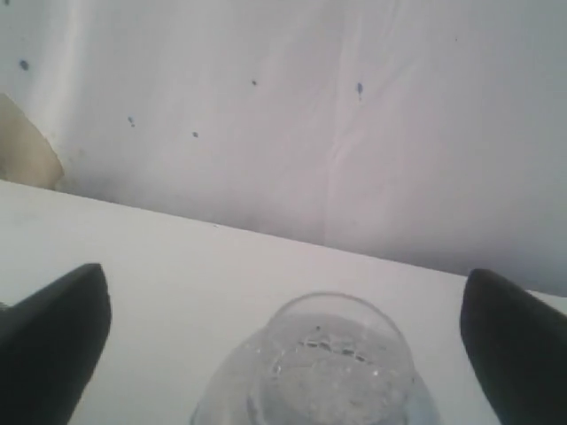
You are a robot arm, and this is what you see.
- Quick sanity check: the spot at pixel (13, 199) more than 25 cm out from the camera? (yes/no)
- yes
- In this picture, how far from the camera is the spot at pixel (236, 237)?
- around 45.5 cm
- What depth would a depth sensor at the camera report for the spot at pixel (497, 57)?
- around 34.5 cm
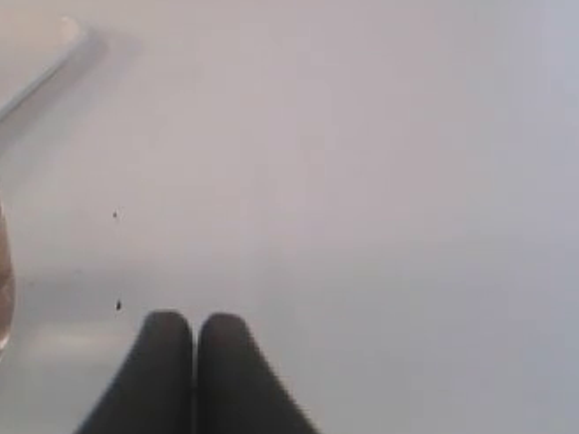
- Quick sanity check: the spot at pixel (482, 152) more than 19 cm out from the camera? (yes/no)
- yes
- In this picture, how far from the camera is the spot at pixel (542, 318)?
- around 35.7 cm
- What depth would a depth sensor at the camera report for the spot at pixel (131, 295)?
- around 36.4 cm
